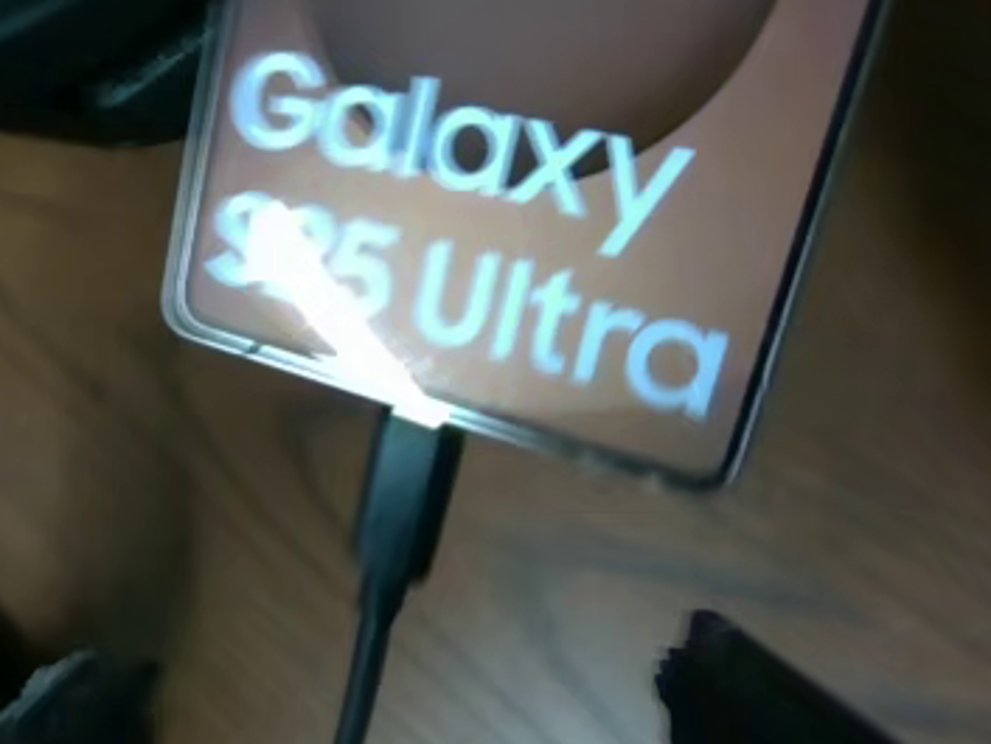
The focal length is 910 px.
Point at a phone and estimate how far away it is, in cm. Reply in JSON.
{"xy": [534, 71], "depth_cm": 10.8}
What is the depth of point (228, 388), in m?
0.395
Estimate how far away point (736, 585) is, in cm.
27.7
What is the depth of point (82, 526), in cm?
42.4
